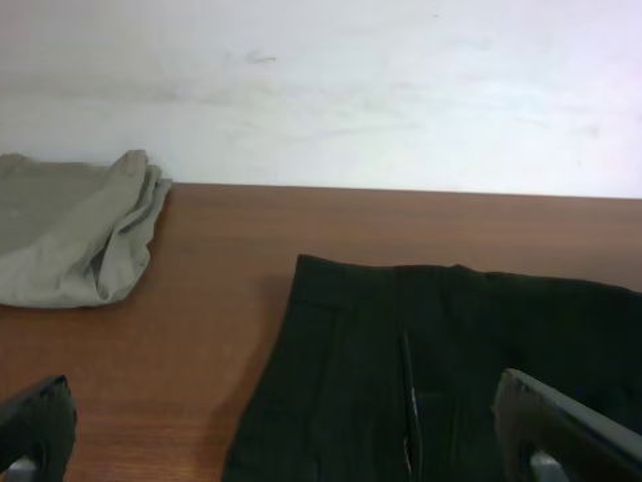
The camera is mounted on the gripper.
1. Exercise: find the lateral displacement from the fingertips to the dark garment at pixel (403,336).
9.6 centimeters right
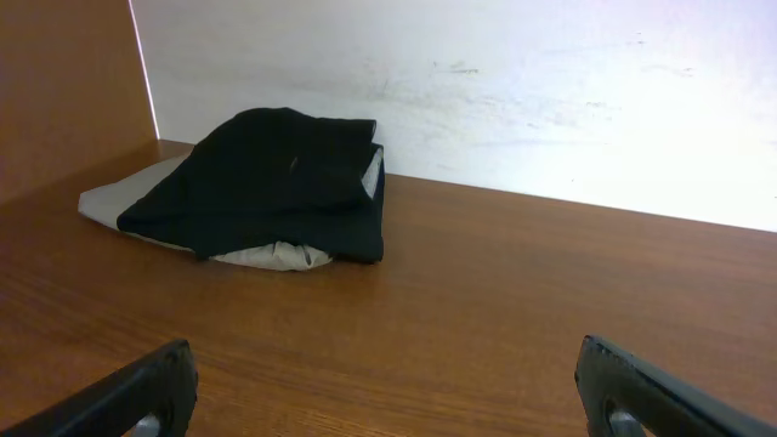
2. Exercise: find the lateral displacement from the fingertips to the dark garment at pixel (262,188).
14.7 centimeters left
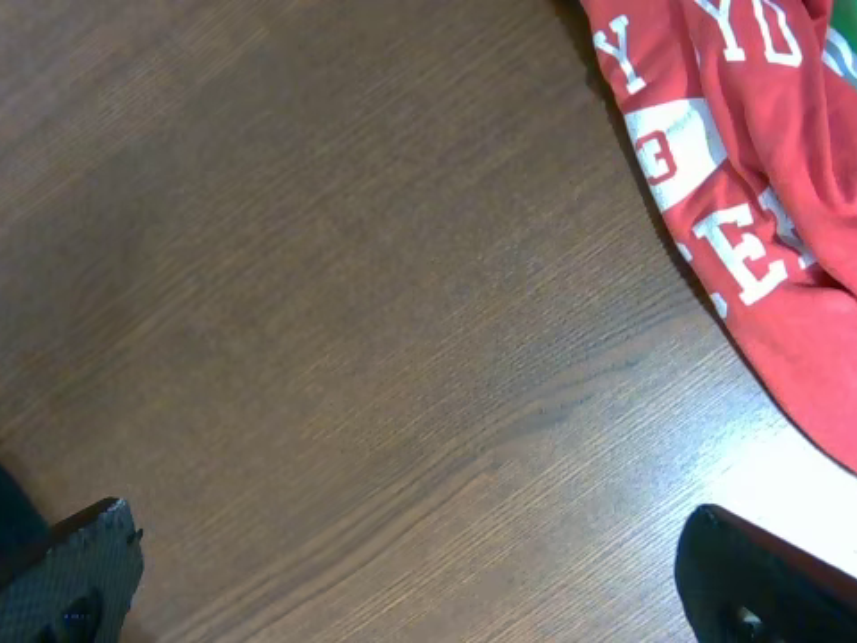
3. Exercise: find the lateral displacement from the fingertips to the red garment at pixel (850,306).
22.7 centimeters right
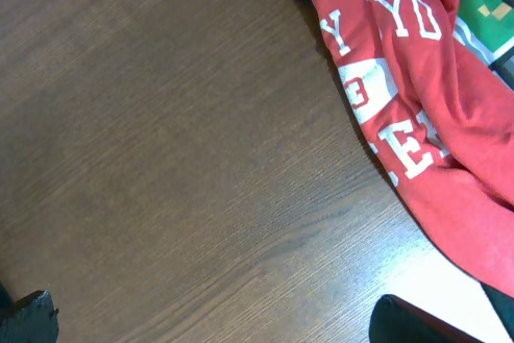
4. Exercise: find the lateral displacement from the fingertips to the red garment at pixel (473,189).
22.9 centimeters right
